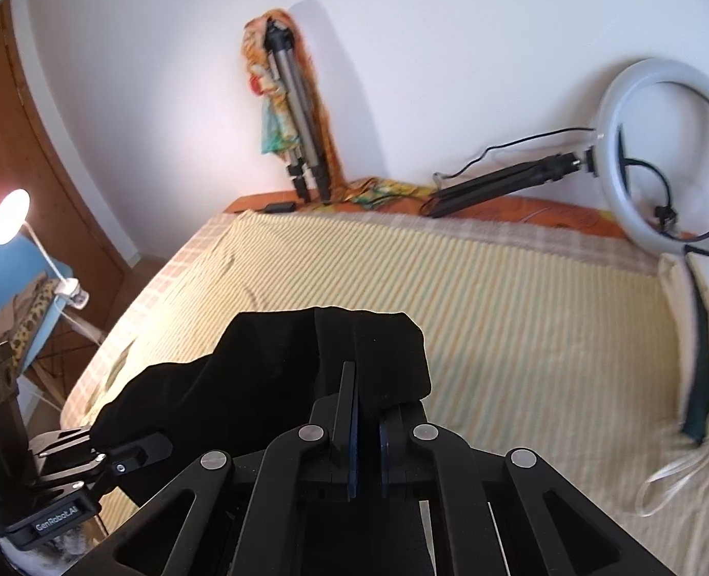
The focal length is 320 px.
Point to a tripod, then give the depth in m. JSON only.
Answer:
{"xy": [297, 118], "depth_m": 0.408}

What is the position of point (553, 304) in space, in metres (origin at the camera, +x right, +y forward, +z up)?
(0.188, 0.256, -0.016)

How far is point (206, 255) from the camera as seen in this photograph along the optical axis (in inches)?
20.14

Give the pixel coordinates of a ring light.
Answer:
(676, 159)

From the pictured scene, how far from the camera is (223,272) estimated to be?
0.45 metres

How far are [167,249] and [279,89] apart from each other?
3.585 ft

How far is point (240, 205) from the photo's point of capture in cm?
64.5

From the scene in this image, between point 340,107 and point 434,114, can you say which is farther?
point 340,107

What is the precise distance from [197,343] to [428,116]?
0.42 metres

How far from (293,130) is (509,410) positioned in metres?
0.44

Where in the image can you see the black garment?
[271,369]

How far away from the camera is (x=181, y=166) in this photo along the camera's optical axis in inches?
28.39

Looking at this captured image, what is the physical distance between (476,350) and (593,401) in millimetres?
113

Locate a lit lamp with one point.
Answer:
(9, 225)

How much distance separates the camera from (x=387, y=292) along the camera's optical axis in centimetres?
33.0

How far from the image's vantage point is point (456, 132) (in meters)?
0.38

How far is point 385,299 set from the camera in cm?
32.3

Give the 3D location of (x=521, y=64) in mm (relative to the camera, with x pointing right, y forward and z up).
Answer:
(193, 262, 265)

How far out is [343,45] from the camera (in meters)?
0.34

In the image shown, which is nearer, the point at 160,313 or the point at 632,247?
the point at 632,247

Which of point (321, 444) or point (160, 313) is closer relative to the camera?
point (321, 444)
